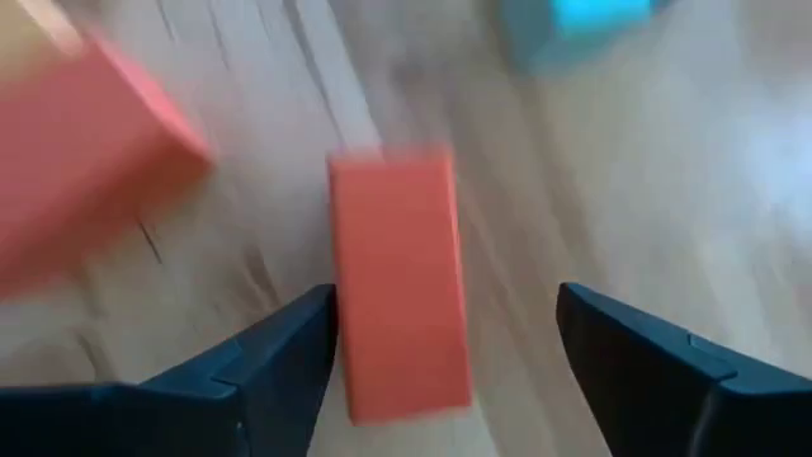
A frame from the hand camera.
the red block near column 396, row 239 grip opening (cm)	2.7
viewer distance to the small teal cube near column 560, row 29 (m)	0.105
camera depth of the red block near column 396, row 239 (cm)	9.0
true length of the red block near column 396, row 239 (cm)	5.6
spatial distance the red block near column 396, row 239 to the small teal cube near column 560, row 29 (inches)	2.7
